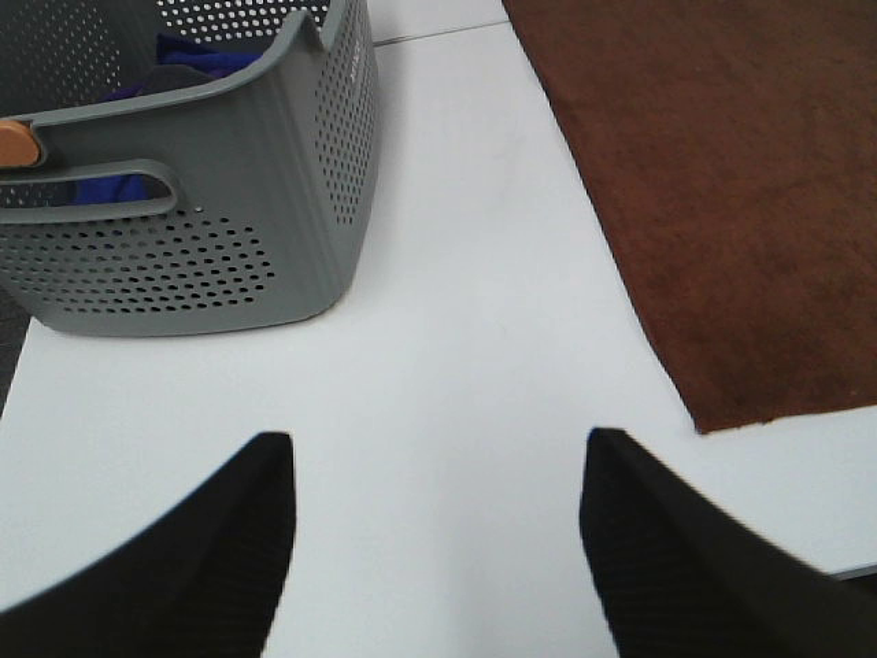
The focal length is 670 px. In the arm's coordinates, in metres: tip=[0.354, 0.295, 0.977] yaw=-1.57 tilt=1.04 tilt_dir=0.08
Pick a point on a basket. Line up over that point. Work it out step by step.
Basket: pixel (261, 156)
Where the gripper would land: below the picture
Offset right in the picture ≈ -0.105 m
Offset up in the picture ≈ 0.233 m
Picture right, in the arm's axes = (cos(yaw), sin(yaw)) = (cos(-1.57), sin(-1.57)) = (0.001, -1.000)
Picture up, in the arm's axes = (-sin(yaw), cos(yaw)) = (1.000, 0.001)
Move = offset right × picture right + offset up × picture up = -0.105 × (0.001, -1.000) + 0.233 × (1.000, 0.001) = (0.233, 0.105) m
New position = tip + move = (0.354, 0.295) + (0.233, 0.105) = (0.587, 0.400) m
Length of the move = √(0.233² + 0.105²) = 0.256 m
Lined up before the move (within 0.02 m)? 0.256 ≥ 0.02, so no
